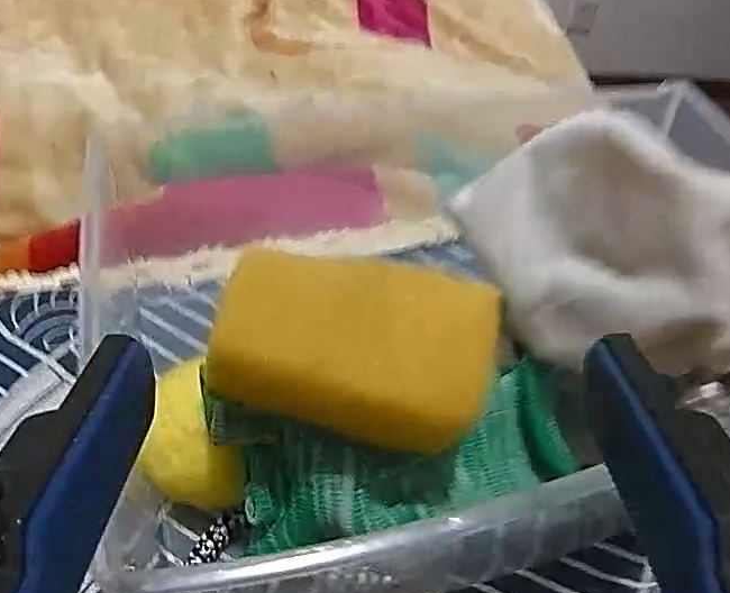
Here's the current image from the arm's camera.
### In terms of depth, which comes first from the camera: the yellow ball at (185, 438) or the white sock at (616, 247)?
The white sock.

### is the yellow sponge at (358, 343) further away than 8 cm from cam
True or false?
True.

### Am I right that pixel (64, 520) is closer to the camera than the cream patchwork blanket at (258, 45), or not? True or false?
True.

